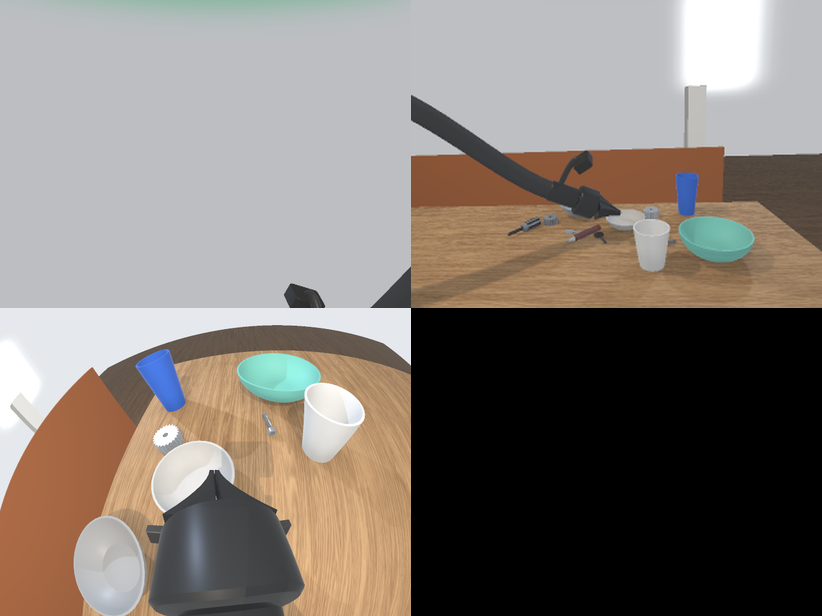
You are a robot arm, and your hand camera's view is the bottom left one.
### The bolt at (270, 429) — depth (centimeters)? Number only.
21.6

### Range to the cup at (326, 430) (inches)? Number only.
5.1

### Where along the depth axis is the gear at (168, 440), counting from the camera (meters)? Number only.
0.243

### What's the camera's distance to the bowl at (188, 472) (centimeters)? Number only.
22.5

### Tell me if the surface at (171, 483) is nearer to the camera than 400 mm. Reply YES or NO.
YES.

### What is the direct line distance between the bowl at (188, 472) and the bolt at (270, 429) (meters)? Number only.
0.129

